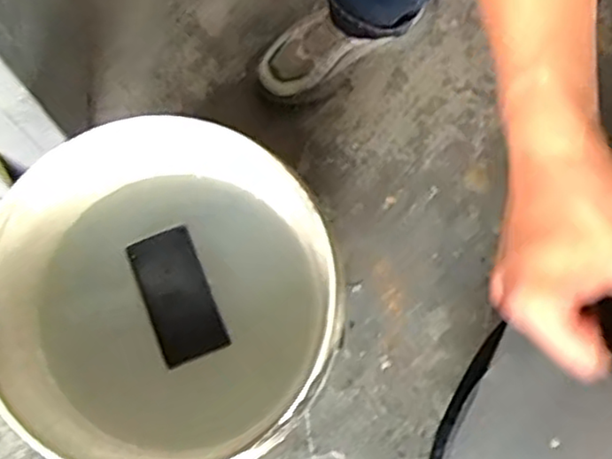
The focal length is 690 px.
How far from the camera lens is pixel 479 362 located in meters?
0.689

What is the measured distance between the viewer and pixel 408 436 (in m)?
0.861

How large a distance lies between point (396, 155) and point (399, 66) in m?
0.129

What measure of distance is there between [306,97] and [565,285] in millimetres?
663

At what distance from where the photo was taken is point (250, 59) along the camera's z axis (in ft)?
3.155

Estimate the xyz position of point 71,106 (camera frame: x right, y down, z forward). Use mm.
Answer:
(-285, -149, 829)

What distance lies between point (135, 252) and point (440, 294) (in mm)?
417

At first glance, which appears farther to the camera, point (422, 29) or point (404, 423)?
point (422, 29)

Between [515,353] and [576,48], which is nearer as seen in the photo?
[576,48]

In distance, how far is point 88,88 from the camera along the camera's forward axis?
0.857 m

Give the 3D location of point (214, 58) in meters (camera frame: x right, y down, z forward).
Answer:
(-0.127, -0.237, 0.957)

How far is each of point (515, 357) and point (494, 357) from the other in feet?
0.063

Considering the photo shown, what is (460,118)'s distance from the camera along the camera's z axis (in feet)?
3.114

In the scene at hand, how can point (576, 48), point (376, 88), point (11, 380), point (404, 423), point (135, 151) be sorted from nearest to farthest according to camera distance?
point (576, 48) → point (11, 380) → point (135, 151) → point (404, 423) → point (376, 88)

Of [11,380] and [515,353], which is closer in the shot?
[11,380]

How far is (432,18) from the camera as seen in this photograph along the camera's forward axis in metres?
0.966

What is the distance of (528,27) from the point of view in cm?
31.1

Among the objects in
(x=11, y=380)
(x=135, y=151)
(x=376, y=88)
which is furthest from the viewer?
(x=376, y=88)

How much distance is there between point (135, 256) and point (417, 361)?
15.75 inches

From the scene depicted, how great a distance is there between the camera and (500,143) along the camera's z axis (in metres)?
0.941

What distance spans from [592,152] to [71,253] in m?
0.595

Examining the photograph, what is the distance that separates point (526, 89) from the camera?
0.317m

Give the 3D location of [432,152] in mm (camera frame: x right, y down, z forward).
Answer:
(171, -103, 941)
